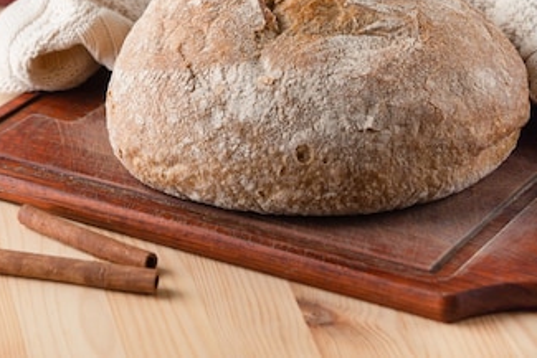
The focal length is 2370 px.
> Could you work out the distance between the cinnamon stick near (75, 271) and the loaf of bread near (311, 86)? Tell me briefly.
Roughly 5.5 inches in a straight line.
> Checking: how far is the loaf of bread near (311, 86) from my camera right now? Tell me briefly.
Close to 44.1 inches.
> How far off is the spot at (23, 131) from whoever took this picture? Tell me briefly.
Estimated at 47.2 inches.
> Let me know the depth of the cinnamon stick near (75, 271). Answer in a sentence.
It's 43.1 inches away.
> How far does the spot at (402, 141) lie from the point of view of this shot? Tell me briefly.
Maybe 43.9 inches.
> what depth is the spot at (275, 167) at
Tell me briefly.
About 43.7 inches from the camera.
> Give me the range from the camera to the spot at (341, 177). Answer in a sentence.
That's 43.6 inches.
